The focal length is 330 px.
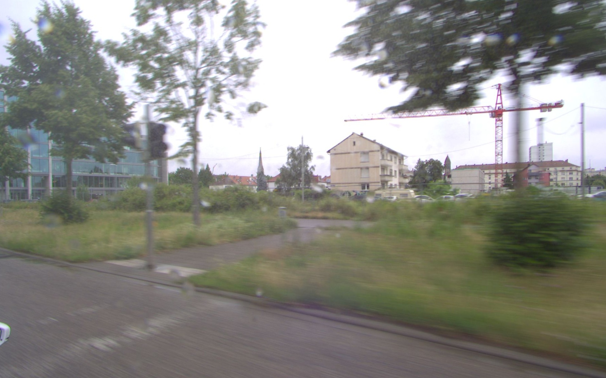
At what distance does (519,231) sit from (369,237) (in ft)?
12.1

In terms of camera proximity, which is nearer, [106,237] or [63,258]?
[63,258]

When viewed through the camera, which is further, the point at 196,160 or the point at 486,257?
the point at 196,160

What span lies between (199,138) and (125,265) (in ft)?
21.6

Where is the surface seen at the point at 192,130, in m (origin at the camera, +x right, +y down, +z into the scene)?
(-4.11, -2.10, 12.46)

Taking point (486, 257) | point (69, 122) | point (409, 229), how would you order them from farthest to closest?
1. point (69, 122)
2. point (409, 229)
3. point (486, 257)

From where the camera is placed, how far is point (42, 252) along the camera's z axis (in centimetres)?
923

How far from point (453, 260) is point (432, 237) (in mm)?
3444

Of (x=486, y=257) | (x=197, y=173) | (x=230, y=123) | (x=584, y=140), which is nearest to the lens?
(x=486, y=257)

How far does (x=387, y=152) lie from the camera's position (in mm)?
64648

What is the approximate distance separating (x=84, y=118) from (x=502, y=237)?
16.9m

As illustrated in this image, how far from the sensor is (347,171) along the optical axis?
208 ft

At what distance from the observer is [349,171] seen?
63.3 metres

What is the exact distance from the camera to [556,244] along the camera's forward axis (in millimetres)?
5966

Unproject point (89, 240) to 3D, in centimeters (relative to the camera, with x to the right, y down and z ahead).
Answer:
(-617, 145, 963)

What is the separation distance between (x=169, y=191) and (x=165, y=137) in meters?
25.0

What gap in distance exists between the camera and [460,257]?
24.0ft

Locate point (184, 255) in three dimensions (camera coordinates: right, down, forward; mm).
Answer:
(-3119, 1687, 8785)

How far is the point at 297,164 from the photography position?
2693 inches

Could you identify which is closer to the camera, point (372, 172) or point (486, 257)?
point (486, 257)

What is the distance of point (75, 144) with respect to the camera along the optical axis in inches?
620

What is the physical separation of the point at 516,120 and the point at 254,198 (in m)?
19.4

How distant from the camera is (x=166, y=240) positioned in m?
10.1
